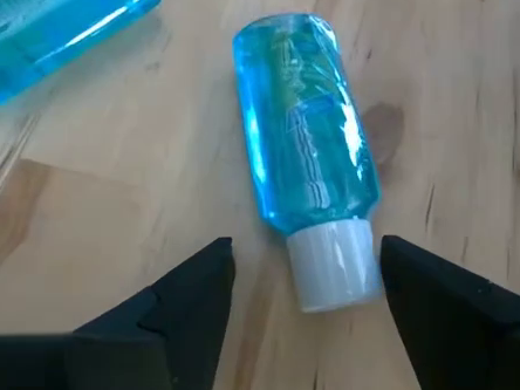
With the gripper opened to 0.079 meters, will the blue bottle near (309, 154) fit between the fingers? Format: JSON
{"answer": true}
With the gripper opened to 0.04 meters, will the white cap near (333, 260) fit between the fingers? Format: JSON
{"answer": true}
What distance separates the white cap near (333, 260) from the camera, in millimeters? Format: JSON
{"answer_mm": 94}
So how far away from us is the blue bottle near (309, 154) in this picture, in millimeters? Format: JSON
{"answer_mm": 103}
